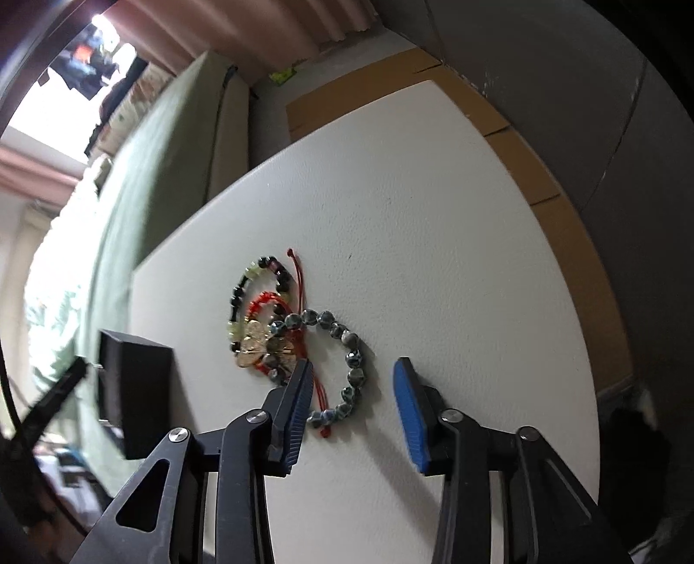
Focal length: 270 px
**the spot at pixel (273,446) vs the spot at pixel (386,498), which is further away**
spot at pixel (386,498)

**the spot at pixel (133,188) vs the spot at pixel (273,250), which is further away**
spot at pixel (133,188)

**the spot at pixel (366,368) vs the spot at pixel (241,330), which is further away**
spot at pixel (241,330)

**Compute the norm of the vector from the spot at pixel (273,446) to the spot at pixel (273,250). [centimeters] Digits only.**
13.2

**Say the depth of the spot at pixel (434,188). [centimeters] Digits only.**
13.3

